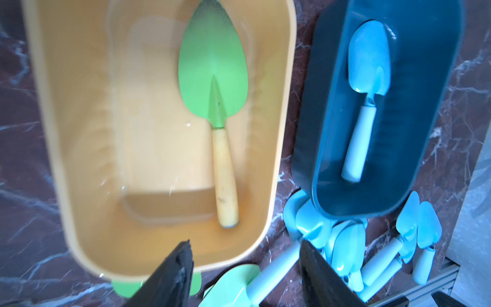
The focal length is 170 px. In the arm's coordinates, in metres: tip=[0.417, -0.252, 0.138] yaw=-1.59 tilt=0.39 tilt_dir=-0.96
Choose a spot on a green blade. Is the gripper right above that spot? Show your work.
Green blade: pixel (213, 82)
Going straight down, the gripper lands at: (216, 180)
Error right in the picture ≈ 0.004 m
Error up in the picture ≈ 0.095 m
Picture right, in the arm's axes = (cos(yaw), sin(yaw)) = (cos(-1.59), sin(-1.59)) = (-0.019, -1.000)
Picture up, in the arm's axes = (-sin(yaw), cos(yaw)) = (1.000, -0.019)
Move = error right × picture right + error up × picture up = 0.004 × (-0.019, -1.000) + 0.095 × (1.000, -0.019) = (0.095, -0.006) m
Goal = tip + move = (0.417, -0.252) + (0.095, -0.006) = (0.512, -0.258) m
Distance to move = √(0.095² + (-0.006)²) = 0.095 m
Lined up (within 0.02 m)? 0.095 ≥ 0.02, so no
